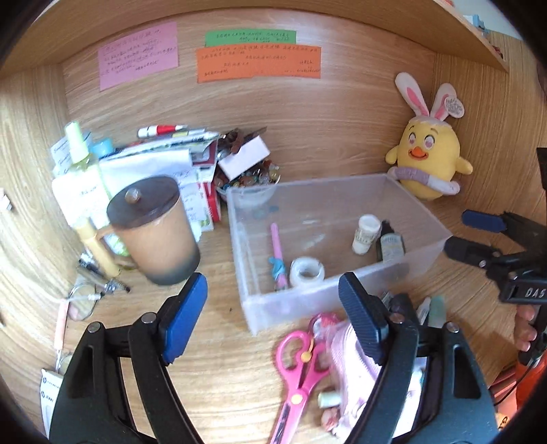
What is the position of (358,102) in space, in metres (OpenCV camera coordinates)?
(0.168, -0.236, 0.345)

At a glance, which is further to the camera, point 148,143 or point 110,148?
point 110,148

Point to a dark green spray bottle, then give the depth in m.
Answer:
[389, 244], 0.232 m

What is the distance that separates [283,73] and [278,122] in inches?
3.57

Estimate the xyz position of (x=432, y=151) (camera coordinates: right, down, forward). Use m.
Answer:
(0.305, -0.134, 0.301)

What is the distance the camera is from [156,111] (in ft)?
0.897

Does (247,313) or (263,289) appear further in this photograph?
(263,289)

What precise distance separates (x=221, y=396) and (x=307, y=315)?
0.122 meters

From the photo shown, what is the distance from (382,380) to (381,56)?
480 mm

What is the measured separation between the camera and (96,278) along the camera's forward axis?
22.0 cm

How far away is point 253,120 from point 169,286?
291mm

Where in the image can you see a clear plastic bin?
(415,203)

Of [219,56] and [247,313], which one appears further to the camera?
[219,56]

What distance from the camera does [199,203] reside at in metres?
0.283

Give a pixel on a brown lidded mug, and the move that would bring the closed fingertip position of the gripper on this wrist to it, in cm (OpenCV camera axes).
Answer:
[154,229], offset (-11.5, -2.7, 4.9)

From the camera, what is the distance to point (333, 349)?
0.149 m

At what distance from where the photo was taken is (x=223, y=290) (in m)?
0.236

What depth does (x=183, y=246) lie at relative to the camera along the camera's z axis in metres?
0.221

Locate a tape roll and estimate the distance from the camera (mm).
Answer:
[307, 271], 231 mm

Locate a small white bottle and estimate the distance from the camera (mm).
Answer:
(365, 232), 243 mm

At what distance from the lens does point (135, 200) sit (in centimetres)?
17.6

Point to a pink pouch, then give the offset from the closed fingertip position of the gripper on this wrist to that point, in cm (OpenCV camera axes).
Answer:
(348, 358), offset (6.0, 7.5, 0.3)

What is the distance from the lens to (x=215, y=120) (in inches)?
12.37
